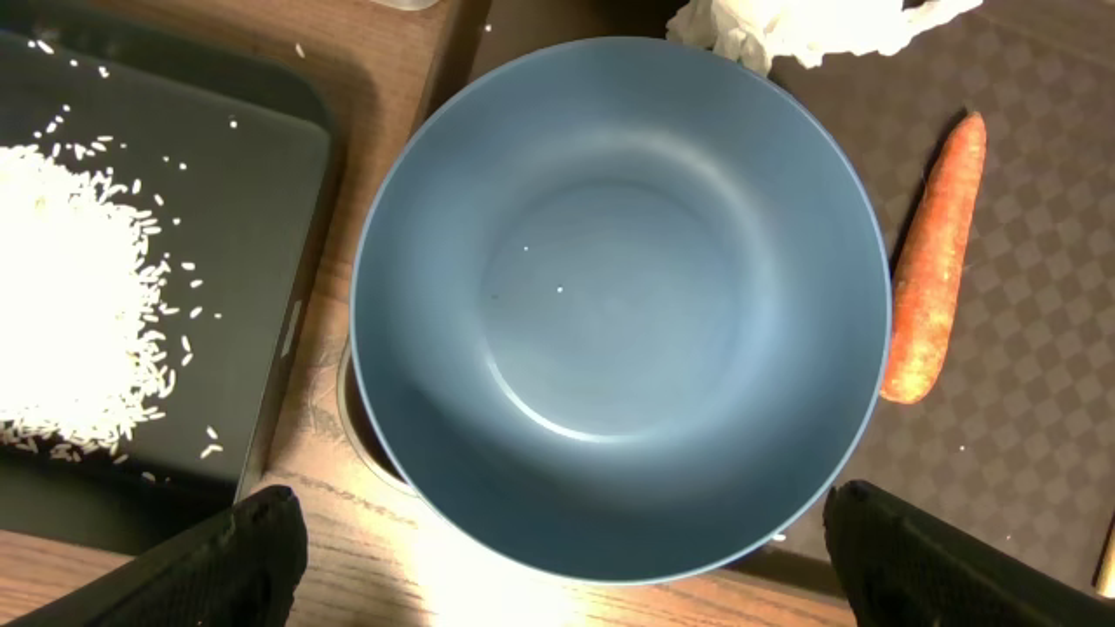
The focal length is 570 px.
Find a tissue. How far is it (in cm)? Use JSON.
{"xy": [753, 32], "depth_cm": 23.4}
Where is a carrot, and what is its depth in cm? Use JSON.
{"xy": [931, 263], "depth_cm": 24.4}
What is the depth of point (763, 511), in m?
0.217
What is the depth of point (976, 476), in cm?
27.6
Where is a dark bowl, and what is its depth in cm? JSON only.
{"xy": [621, 284], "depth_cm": 25.2}
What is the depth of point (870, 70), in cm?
26.1
